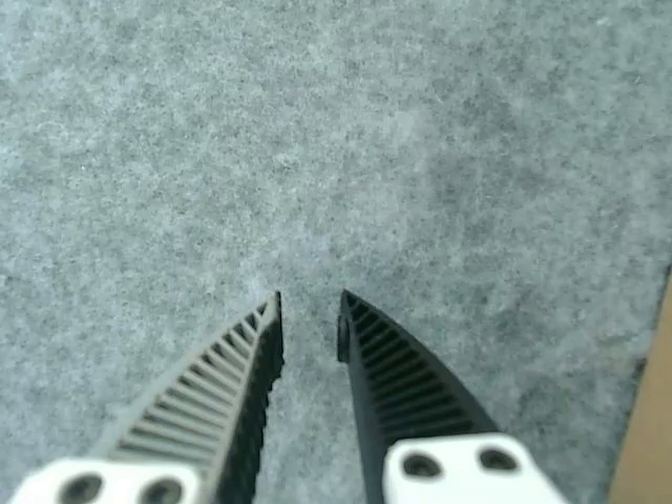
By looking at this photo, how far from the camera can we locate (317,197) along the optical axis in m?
0.161

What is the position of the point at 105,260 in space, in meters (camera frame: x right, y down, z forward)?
(-0.072, 0.004, 0.156)

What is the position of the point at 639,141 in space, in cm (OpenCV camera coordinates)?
(11.0, -3.8, 16.8)

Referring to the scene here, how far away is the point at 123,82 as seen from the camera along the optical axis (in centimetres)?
16.3

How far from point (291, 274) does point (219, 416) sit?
0.239 feet

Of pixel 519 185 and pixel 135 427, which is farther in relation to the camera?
pixel 519 185

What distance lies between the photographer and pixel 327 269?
0.158 meters

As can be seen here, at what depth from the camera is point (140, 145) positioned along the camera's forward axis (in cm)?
16.1

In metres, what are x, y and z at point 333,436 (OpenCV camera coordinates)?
(0.002, 0.059, 0.152)

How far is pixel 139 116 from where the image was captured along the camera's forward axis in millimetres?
162

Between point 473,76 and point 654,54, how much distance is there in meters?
0.068

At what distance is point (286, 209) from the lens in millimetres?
160

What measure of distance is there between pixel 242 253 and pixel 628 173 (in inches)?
5.35

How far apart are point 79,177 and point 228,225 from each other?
5.2 centimetres

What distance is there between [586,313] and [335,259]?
85 mm

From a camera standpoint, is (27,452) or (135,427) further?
(27,452)

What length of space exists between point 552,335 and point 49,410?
0.529 ft

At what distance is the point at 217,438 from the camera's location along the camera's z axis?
8.3 cm

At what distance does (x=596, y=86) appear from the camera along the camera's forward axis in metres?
0.170

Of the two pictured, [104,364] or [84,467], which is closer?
[84,467]

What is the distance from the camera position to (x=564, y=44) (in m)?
0.171
